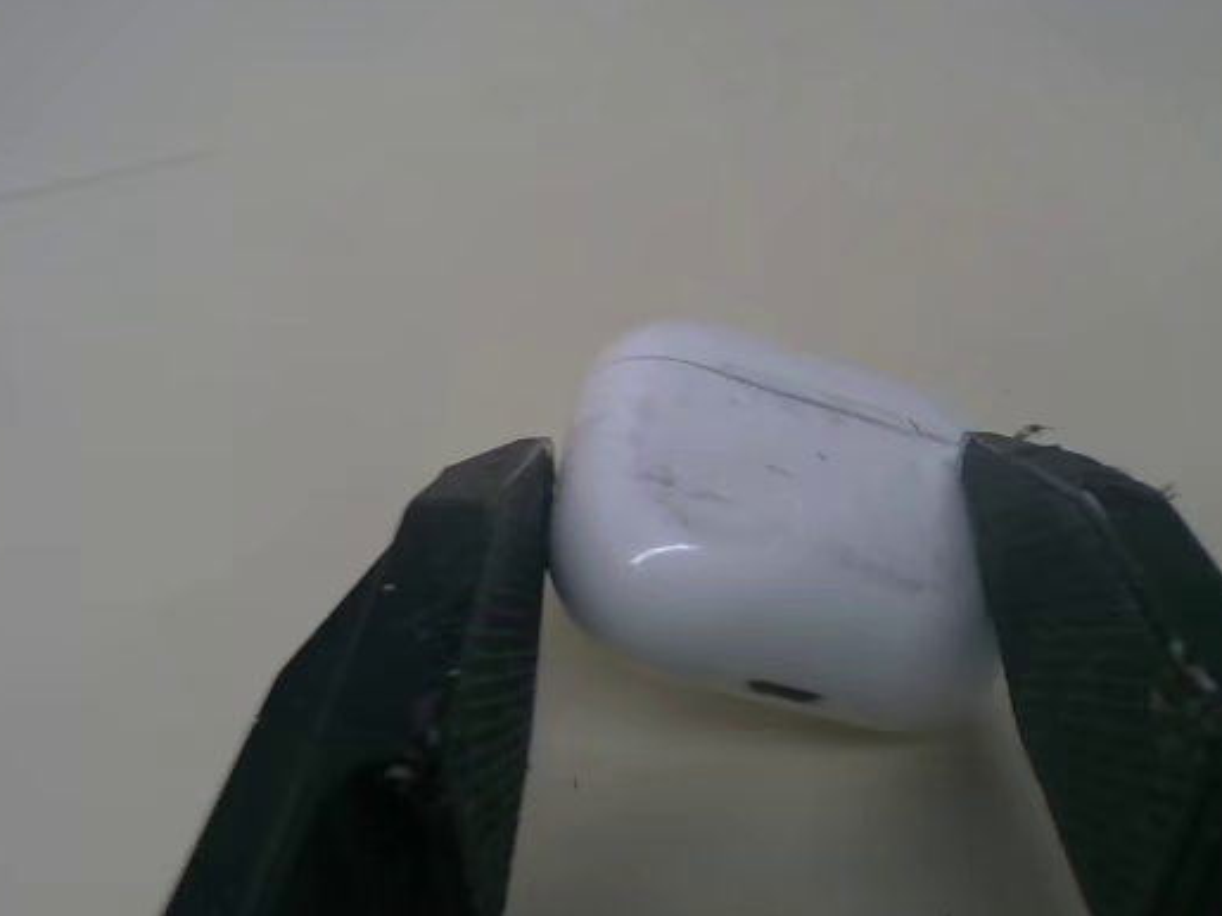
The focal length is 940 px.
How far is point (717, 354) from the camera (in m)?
0.107
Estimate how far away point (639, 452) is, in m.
0.093
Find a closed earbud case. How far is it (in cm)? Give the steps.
Position in the image: (769, 520)
Endpoints: (560, 462), (979, 585)
Size in the image = √((979 - 560)² + (585 - 462)²) = 437 px
Real size ≈ 4.3 cm
Distance from the camera = focal length · real size / size in the image = 940 · 4.3 / 437 = 9.2 cm
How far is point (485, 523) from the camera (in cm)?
7.4
